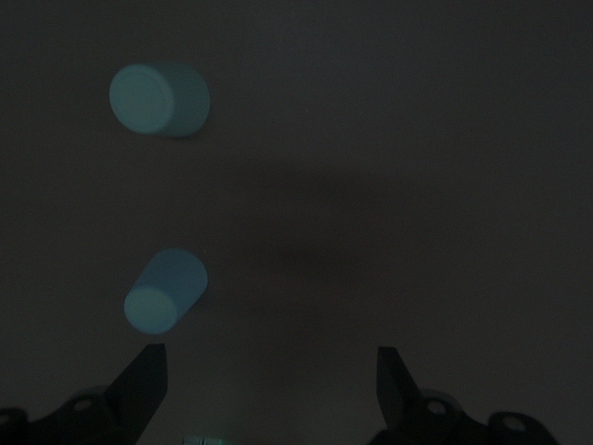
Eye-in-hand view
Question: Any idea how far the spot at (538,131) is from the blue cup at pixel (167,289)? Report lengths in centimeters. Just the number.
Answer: 42.4

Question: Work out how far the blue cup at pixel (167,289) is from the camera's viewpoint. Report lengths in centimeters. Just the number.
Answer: 37.5

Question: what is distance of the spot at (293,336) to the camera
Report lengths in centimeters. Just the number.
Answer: 46.9

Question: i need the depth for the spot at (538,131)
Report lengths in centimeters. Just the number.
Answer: 37.4

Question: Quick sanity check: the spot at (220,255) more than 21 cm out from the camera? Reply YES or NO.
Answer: YES

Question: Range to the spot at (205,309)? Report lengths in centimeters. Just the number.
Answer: 46.0

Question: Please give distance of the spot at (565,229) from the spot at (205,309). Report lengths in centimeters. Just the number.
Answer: 44.2

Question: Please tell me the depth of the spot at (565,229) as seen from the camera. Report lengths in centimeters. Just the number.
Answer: 40.8

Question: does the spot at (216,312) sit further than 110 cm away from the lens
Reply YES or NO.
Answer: NO

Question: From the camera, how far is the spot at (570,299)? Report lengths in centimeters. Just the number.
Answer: 43.7

